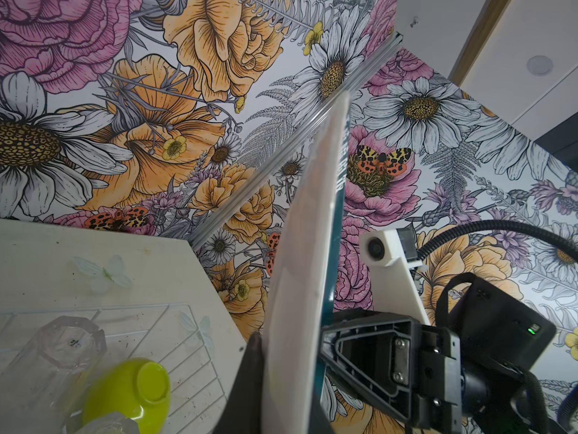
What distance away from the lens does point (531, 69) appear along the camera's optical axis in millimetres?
1675

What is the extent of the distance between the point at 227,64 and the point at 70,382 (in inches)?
20.39

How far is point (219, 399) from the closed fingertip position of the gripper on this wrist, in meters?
0.534

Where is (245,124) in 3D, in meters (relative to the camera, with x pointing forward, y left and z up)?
(0.643, 0.121, 0.233)

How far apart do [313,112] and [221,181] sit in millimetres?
375

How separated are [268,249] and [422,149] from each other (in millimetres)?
556

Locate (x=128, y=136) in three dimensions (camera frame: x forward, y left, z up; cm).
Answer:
(44.3, 30.9, 14.5)

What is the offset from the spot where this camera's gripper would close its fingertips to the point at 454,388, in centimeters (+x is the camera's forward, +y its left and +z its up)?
(9.0, -12.4, -6.6)

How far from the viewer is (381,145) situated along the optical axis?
780 millimetres

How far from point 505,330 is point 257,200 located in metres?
0.723

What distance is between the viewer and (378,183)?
76.7 centimetres

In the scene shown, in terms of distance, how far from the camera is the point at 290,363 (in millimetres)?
68

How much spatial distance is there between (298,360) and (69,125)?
49.5cm

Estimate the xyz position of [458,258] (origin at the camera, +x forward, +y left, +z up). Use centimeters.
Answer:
(68.9, -45.3, -10.2)

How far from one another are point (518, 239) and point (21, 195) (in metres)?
1.082

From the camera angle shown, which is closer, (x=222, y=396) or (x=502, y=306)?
(x=502, y=306)

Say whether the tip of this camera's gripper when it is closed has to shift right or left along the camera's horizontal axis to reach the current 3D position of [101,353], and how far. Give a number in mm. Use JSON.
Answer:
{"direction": "left", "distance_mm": 207}

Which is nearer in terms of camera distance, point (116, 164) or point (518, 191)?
point (116, 164)

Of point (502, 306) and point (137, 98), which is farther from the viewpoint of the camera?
point (137, 98)

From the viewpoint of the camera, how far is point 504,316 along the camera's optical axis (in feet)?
0.738

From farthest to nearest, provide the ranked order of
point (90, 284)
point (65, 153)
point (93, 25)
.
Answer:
point (90, 284), point (65, 153), point (93, 25)

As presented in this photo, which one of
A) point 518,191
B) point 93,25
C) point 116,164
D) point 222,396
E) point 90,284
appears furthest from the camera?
point 518,191

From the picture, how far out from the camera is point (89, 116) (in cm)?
37.6

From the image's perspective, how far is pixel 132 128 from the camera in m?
0.438

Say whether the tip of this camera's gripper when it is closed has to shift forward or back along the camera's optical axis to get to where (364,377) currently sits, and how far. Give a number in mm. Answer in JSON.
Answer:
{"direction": "forward", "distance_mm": 84}

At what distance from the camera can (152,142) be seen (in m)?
0.488

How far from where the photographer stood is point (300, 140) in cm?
84.2
